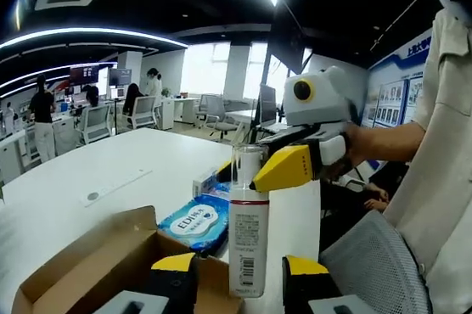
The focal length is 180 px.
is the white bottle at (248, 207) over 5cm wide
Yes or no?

No.

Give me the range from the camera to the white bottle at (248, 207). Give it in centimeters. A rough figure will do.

Around 12cm.

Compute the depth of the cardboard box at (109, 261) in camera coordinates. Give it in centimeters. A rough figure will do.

Roughly 18cm.

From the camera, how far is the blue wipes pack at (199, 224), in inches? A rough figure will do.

That's 13in.

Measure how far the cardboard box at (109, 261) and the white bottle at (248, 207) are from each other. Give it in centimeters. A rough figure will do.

It comes to 22cm.

